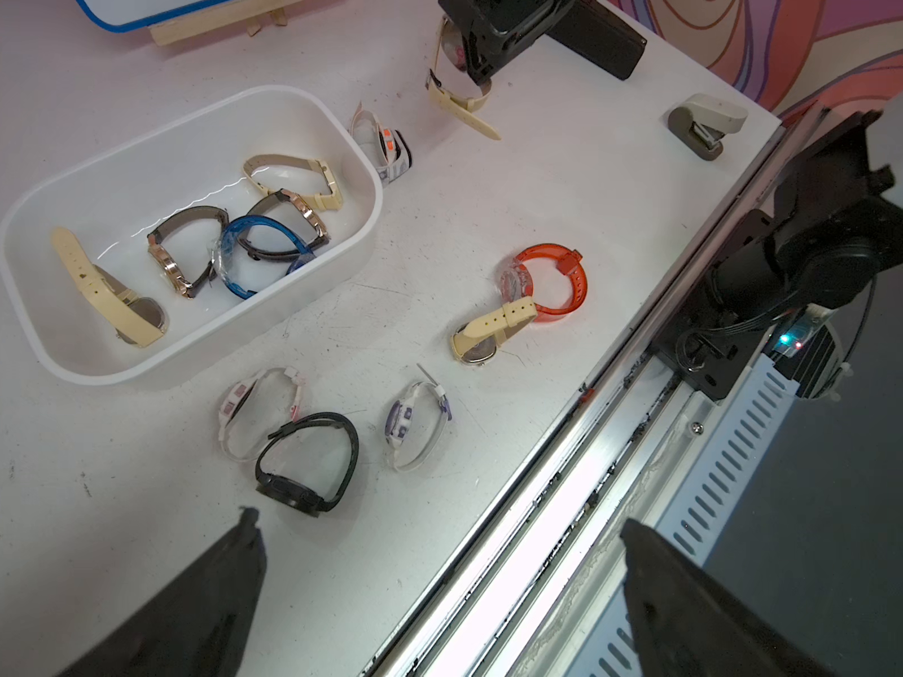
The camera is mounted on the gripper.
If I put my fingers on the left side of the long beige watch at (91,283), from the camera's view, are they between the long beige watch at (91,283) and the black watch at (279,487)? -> No
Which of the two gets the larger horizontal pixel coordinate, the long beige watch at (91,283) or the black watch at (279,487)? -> The black watch
